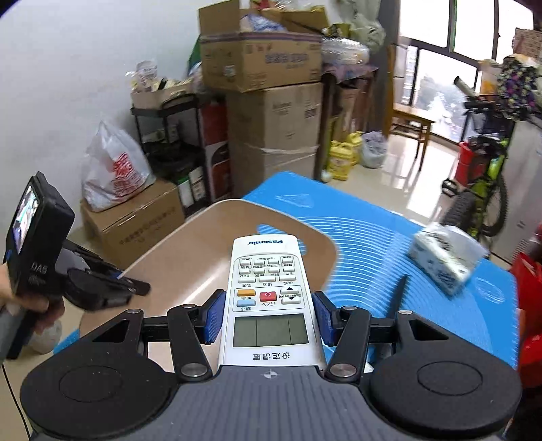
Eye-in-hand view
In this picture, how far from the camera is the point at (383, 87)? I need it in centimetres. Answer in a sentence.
The point at (383, 87) sits 162.0 cm from the camera.

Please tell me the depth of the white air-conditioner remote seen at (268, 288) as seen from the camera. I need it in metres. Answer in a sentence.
Relative to the camera, the white air-conditioner remote seen at (268, 288) sits at a depth of 0.138 m.

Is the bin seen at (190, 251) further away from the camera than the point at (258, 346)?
yes

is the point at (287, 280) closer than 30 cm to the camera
yes

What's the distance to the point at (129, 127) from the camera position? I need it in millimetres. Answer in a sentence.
In this image, the depth of the point at (129, 127) is roughly 1040 mm.

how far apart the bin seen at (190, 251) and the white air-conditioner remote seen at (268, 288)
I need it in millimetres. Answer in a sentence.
The Euclidean distance from the bin seen at (190, 251) to the white air-conditioner remote seen at (268, 288) measures 247 mm.

